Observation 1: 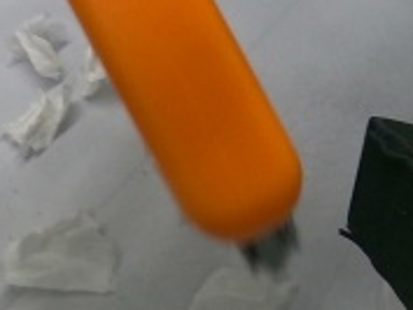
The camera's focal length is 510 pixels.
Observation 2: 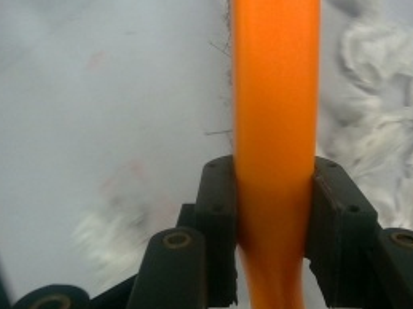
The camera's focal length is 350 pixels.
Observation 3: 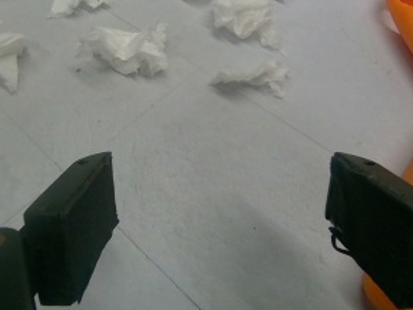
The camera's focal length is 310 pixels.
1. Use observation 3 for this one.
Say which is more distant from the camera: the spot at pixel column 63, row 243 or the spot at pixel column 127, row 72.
The spot at pixel column 127, row 72
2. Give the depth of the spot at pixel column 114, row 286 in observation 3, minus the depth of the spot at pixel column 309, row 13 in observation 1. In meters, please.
-0.190m
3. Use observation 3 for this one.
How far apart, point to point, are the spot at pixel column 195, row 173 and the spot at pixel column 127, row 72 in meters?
0.073m
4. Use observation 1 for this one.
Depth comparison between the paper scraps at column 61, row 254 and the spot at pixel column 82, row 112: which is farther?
The spot at pixel column 82, row 112
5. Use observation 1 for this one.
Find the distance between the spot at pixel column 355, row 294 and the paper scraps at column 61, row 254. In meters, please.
0.109m
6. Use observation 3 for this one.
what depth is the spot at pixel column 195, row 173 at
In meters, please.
0.142m
